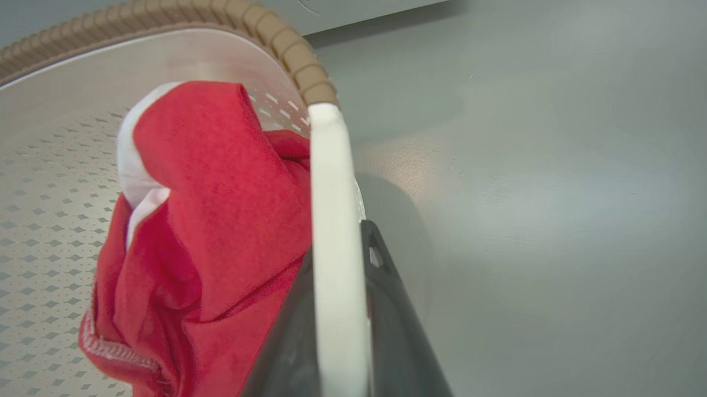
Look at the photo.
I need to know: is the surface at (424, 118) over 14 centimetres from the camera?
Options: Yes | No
Yes
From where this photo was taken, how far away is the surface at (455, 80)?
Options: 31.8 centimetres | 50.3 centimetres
31.8 centimetres
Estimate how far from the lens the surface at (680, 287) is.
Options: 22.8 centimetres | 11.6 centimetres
22.8 centimetres
